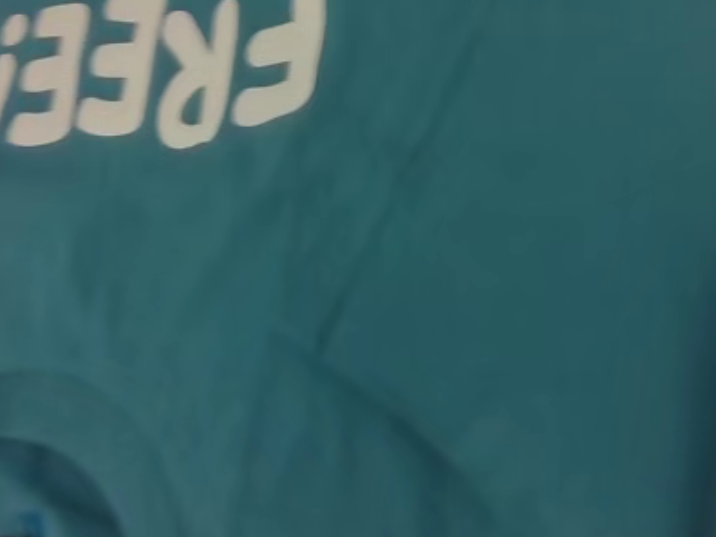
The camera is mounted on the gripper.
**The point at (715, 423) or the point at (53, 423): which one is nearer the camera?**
the point at (715, 423)

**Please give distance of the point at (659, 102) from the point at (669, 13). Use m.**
0.022 m

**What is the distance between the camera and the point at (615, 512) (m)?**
0.251 m

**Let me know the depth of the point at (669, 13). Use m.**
0.261 m

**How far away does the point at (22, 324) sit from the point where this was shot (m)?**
0.389 m

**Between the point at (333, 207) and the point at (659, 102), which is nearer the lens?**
the point at (659, 102)

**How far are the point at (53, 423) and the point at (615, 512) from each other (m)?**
0.199 m

